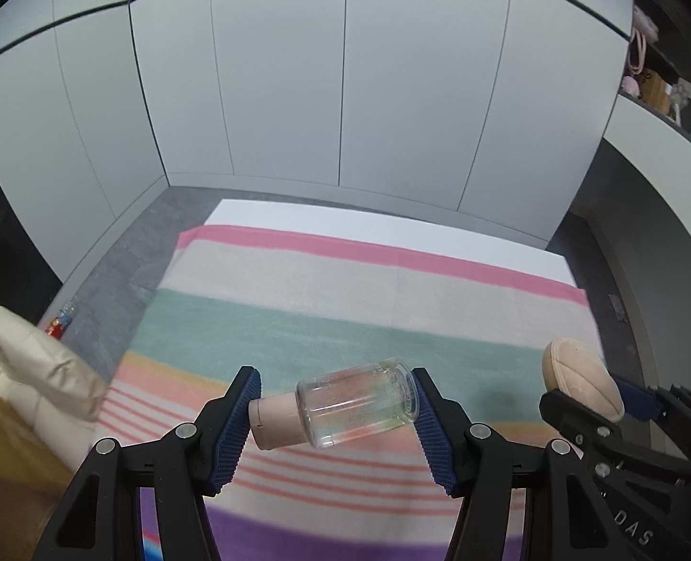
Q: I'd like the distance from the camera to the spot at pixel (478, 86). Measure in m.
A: 0.684 m.
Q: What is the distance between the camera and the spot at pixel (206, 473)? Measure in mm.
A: 56 mm.
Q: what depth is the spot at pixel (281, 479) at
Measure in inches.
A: 7.1 in.
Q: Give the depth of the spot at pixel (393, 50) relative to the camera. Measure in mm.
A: 672 mm.
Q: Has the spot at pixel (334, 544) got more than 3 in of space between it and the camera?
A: Yes.
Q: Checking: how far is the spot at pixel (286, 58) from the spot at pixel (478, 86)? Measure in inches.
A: 23.8 in.
